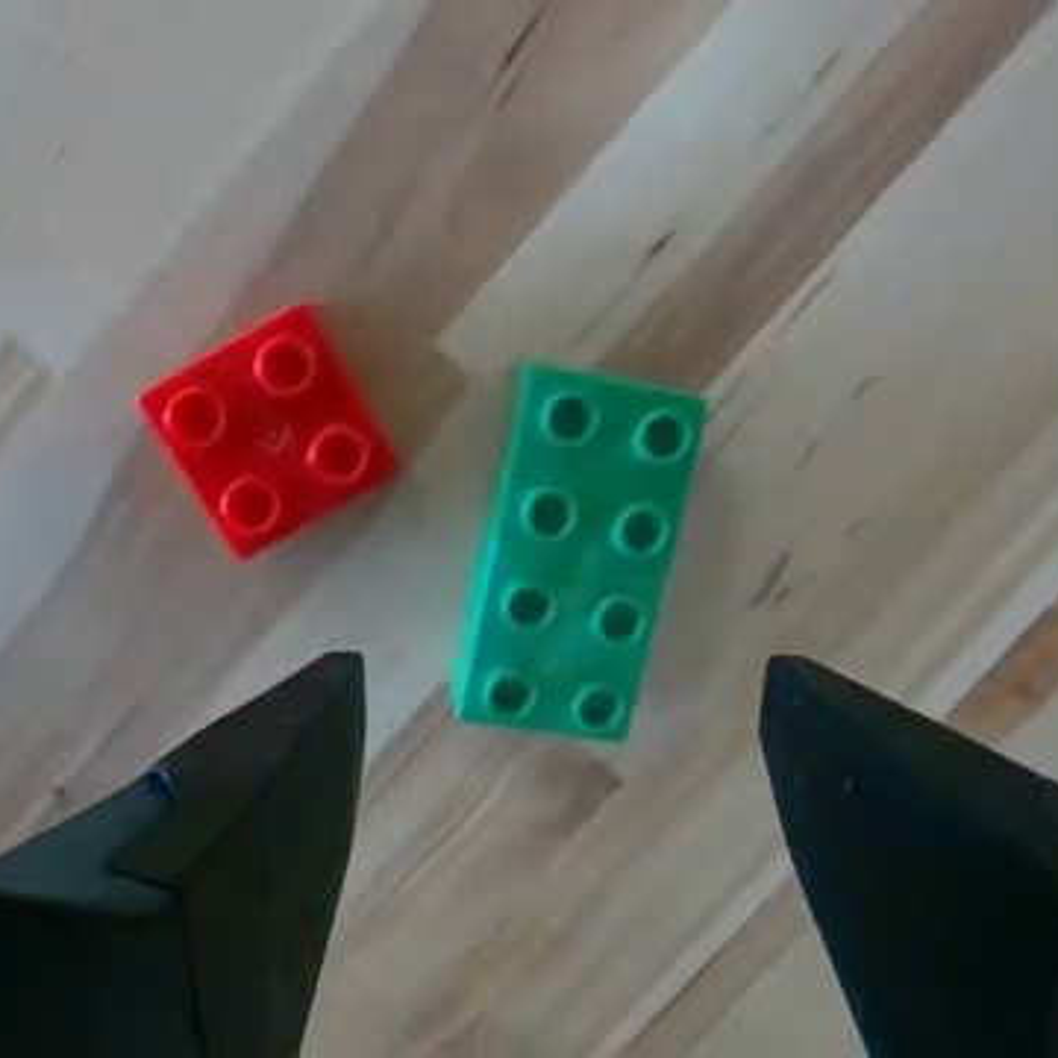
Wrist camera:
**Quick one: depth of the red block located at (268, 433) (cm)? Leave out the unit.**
15.2

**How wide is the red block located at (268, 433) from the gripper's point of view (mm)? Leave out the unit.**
31

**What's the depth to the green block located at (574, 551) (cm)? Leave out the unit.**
16.0

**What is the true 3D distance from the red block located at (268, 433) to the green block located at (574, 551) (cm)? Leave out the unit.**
5.3

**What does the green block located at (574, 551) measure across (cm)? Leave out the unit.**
3.3

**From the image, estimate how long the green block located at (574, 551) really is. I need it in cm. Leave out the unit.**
6.1

